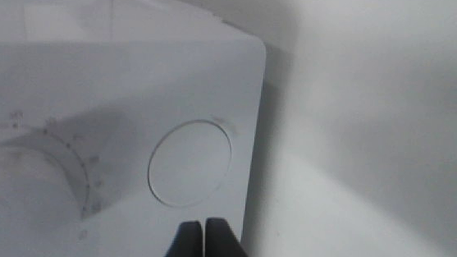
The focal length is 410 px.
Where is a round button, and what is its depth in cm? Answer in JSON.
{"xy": [189, 163], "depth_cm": 15.3}
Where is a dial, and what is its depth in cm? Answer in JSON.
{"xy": [6, 208], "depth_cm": 10.8}
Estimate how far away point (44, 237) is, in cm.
11.7
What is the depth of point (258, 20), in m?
0.18
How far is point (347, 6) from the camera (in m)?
0.14
